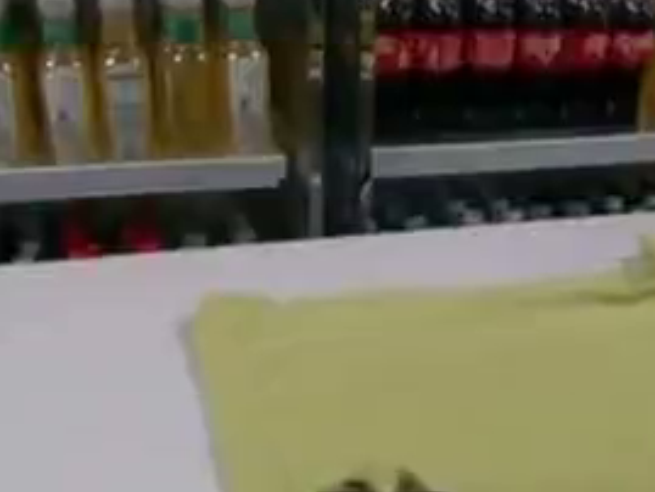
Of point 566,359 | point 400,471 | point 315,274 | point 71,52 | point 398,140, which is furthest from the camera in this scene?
point 398,140

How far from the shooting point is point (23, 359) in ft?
1.24

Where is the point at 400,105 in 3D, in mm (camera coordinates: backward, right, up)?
(-1089, 98, 185)

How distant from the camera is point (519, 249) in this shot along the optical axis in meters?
0.53

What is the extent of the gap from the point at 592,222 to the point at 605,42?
0.64 meters

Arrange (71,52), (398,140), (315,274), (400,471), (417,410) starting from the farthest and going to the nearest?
(398,140), (71,52), (315,274), (417,410), (400,471)

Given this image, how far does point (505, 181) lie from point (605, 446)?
1.05m

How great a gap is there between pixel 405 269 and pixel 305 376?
0.490ft

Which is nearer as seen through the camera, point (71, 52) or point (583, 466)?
point (583, 466)

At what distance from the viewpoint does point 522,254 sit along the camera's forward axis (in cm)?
51.9

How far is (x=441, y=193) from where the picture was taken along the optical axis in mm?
1305

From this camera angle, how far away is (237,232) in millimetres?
1191

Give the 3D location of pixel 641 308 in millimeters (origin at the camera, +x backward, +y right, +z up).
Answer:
(-436, 172, -34)

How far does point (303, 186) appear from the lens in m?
0.99

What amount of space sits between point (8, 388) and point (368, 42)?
0.68 meters

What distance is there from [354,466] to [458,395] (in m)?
0.07

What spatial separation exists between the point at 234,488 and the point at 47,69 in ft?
2.58

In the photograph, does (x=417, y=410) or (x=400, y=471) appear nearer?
(x=400, y=471)

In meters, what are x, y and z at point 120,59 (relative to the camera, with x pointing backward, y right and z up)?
(-0.976, -0.245, 0.219)

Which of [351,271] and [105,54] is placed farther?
[105,54]

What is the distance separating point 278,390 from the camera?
1.157ft

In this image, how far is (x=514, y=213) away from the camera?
123.3cm

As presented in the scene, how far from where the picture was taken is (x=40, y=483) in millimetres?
289
